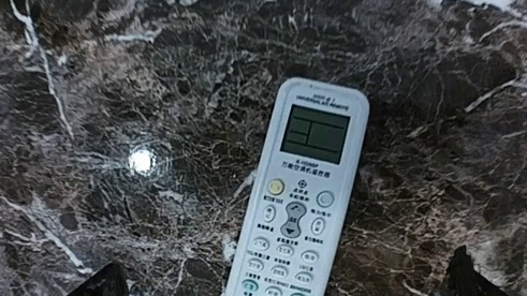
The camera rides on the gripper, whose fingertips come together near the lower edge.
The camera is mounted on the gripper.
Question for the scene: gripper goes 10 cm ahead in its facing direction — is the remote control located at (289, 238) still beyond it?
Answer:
no
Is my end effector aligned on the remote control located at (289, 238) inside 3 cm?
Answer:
no
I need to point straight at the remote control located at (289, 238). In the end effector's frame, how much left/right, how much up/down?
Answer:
0.2 cm right, 4.9 cm down
